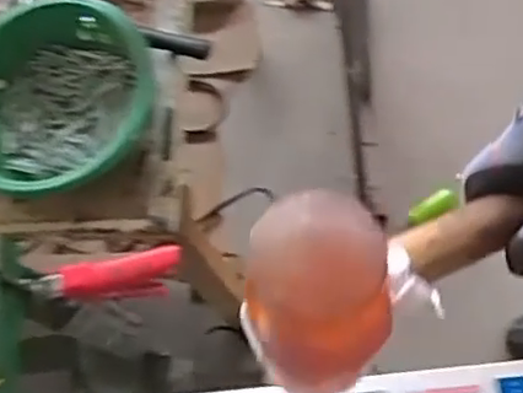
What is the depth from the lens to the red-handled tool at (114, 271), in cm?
76.5
